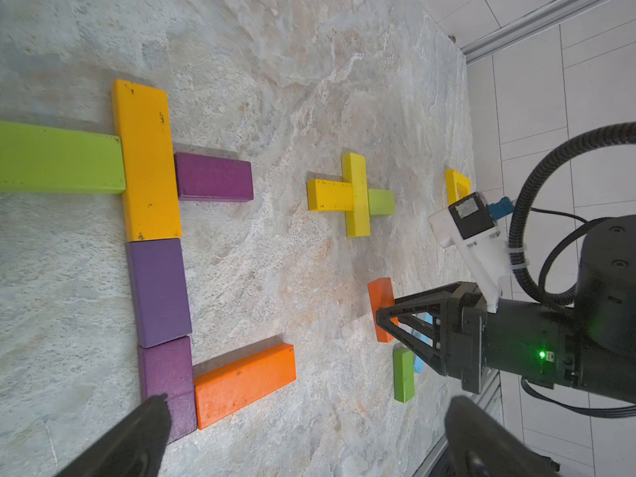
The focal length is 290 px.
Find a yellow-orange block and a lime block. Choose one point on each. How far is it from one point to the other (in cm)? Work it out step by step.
Yellow-orange block: at (144, 160), depth ≈ 17.5 cm
Lime block: at (44, 156), depth ≈ 14.3 cm
Difference across the image ≈ 3.2 cm
Depth difference = 17.5 − 14.3 = 3.2 cm
Total distance = √(difference across the image² + depth difference²) = √(3.2² + 3.2²) = 4.5 cm
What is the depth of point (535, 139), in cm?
65.8
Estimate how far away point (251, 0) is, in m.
0.254
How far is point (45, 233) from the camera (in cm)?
15.3
